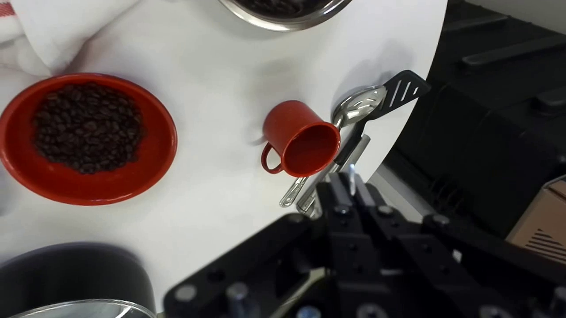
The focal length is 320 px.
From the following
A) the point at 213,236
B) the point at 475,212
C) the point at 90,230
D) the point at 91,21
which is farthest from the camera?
the point at 475,212

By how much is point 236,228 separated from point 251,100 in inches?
9.94

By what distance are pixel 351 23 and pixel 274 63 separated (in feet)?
0.39

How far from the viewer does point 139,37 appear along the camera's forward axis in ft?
1.13

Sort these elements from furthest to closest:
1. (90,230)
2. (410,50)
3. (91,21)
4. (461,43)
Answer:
(461,43)
(410,50)
(90,230)
(91,21)

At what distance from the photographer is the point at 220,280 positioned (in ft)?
0.29

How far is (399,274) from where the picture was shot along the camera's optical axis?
0.10 m

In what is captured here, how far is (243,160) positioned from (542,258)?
0.42 m

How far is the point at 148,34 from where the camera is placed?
347mm

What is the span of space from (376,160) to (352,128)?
0.367 ft

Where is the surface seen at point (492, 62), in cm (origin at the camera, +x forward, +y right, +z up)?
(77.6, 50.4, 23.2)

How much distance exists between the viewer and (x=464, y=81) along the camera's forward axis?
0.72 meters

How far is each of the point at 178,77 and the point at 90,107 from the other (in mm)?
100

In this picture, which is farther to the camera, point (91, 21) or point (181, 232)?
point (181, 232)

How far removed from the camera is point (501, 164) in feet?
2.01

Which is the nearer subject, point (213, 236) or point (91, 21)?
point (91, 21)

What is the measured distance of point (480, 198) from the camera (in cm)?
63.9

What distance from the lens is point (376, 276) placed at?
0.09 meters

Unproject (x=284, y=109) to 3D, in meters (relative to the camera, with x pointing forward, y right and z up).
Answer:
(0.444, 0.003, 0.068)

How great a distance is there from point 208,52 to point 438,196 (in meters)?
0.57

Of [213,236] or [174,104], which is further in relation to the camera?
[213,236]

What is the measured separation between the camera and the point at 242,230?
594 millimetres

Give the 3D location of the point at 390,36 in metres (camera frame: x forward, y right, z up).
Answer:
(0.476, 0.159, 0.180)
